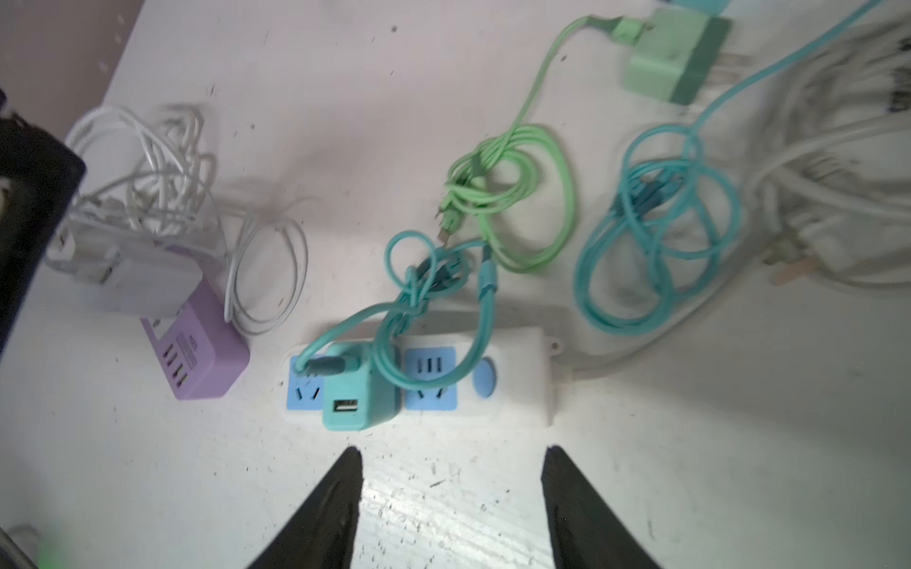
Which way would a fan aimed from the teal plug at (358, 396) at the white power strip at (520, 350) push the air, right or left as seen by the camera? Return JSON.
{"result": "right"}
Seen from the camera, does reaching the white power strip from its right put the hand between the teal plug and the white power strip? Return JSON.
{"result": "no"}
